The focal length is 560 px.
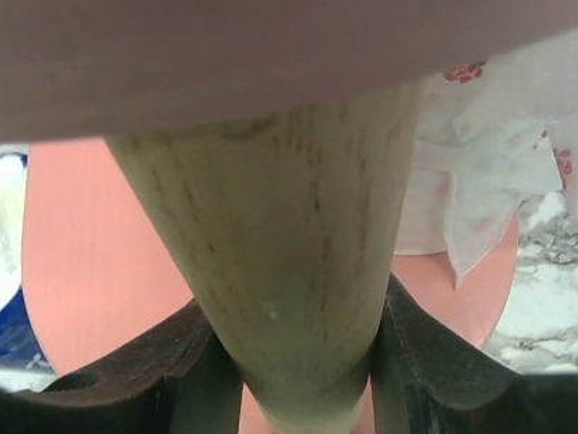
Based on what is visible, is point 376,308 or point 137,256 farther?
point 137,256

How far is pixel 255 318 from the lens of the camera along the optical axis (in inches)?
3.11

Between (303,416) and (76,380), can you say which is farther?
(303,416)

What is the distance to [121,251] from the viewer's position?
0.645 feet

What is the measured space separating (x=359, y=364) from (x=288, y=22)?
9.2cm

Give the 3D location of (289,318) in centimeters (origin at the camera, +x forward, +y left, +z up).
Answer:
(7.8, 0.0, -1.4)

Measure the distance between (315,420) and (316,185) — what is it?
0.322 ft

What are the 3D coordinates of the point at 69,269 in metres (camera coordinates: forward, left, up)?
(0.196, 0.074, -0.018)

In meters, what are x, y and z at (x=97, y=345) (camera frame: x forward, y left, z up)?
(0.181, 0.060, -0.040)

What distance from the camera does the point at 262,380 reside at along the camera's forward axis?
0.356 ft

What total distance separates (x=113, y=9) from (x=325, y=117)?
18 mm

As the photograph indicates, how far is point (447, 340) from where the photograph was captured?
90mm

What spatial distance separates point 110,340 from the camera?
0.181 metres

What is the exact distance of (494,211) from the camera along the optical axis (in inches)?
6.65

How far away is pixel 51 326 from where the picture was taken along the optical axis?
18.6 cm

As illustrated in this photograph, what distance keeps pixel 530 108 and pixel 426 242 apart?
6.6cm

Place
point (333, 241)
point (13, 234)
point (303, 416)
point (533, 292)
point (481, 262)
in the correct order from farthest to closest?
point (533, 292) → point (13, 234) → point (481, 262) → point (303, 416) → point (333, 241)

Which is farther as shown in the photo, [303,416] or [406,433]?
[303,416]

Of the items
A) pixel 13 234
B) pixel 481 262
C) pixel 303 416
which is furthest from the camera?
pixel 13 234

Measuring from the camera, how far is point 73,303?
7.46 inches

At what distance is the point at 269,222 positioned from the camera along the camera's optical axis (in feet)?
0.183

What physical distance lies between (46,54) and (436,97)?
0.097 metres

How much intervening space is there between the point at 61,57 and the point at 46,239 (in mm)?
183
